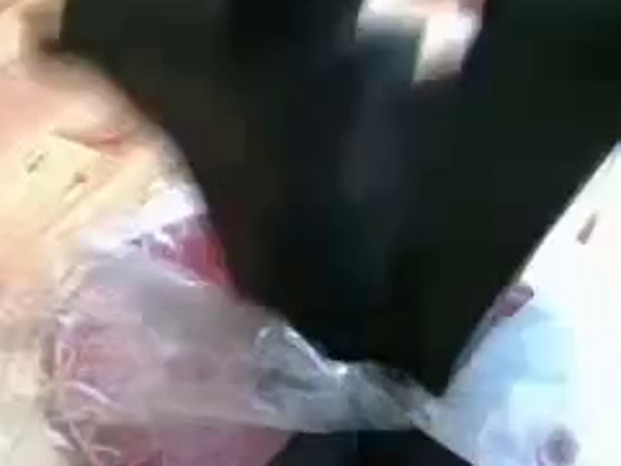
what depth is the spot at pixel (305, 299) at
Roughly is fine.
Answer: 4 in
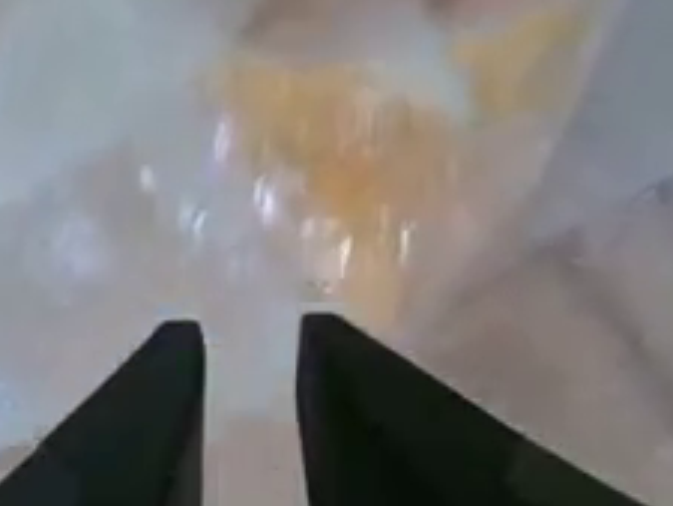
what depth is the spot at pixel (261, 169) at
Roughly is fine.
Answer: 10 in
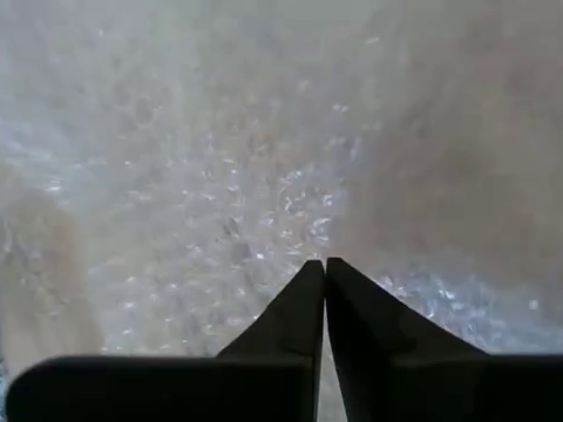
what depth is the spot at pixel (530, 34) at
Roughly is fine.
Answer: 4 in
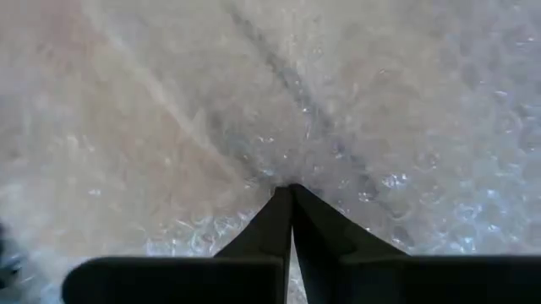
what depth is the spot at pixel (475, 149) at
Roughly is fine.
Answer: 3 in
